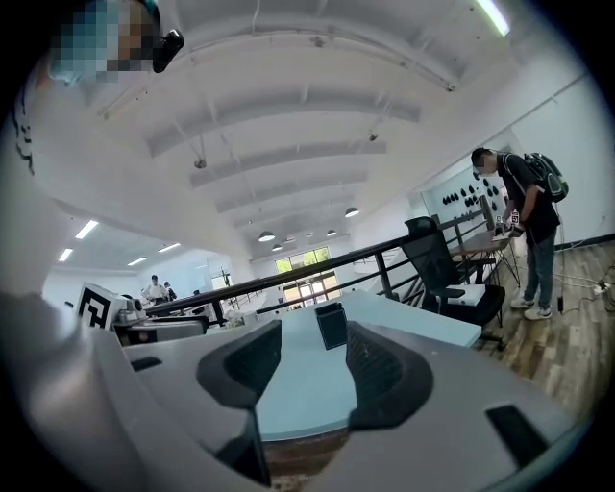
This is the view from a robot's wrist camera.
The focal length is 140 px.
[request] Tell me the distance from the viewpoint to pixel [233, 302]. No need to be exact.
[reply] 500 cm
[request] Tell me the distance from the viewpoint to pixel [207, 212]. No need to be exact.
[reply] 395 cm
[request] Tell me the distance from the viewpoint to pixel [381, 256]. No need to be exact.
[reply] 122 cm
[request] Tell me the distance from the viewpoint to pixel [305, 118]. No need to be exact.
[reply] 248 cm
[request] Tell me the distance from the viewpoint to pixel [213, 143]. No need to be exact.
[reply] 230 cm
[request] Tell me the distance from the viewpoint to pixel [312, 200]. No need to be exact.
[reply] 589 cm
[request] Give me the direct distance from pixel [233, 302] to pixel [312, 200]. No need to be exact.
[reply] 515 cm
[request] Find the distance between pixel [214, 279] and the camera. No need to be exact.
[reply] 525 cm
